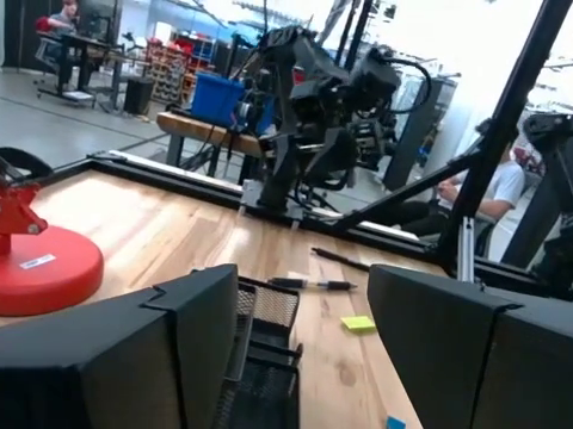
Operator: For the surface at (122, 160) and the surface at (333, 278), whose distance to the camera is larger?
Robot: The surface at (122, 160), it's more distant.
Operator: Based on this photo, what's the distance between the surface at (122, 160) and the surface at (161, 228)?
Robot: It's about 286 mm.
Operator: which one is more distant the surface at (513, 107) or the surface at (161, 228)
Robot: The surface at (513, 107), I'd say.
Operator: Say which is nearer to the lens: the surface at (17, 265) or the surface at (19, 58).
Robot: The surface at (17, 265), it seems.
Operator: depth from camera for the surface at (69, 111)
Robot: That's 4523 mm.
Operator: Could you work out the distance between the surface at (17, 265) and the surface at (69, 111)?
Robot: Around 4943 mm.
